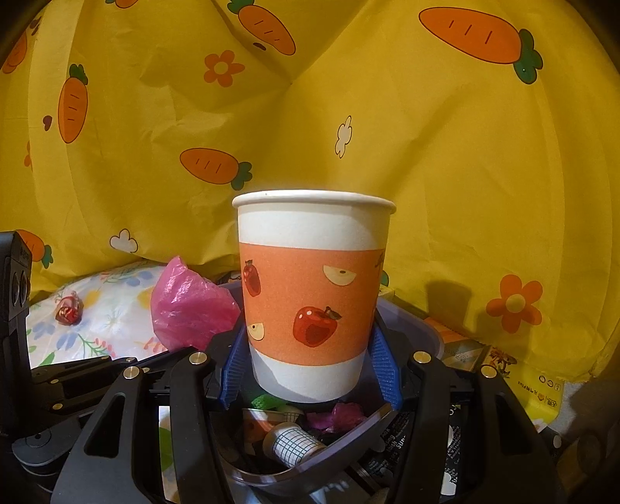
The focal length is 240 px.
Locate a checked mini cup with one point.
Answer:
[291, 446]

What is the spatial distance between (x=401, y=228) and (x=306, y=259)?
0.309 meters

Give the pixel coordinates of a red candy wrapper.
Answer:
(70,310)

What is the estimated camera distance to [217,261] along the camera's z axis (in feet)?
1.800

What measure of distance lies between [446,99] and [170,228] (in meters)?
0.550

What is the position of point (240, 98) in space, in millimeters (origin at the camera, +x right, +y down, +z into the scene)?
(-143, -328, 415)

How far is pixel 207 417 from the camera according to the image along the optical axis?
5.2 cm

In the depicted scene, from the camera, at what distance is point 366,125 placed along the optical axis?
1.024ft

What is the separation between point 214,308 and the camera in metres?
0.141

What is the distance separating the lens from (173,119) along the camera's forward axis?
39.2cm

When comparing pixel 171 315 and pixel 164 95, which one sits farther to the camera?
pixel 164 95

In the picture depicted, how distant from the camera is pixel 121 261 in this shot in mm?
414

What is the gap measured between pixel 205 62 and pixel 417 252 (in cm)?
52.6

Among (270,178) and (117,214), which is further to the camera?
(270,178)

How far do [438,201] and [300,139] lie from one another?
1.002 ft

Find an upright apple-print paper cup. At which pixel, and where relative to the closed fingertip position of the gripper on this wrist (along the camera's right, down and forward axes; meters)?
[312,295], offset (0.000, -0.023, -0.053)

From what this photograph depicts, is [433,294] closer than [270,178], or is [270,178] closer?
[433,294]

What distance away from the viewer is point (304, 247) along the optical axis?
0.074 meters

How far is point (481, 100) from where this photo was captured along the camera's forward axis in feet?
0.570

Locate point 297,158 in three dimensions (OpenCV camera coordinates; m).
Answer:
(-0.023, -0.200, 0.476)
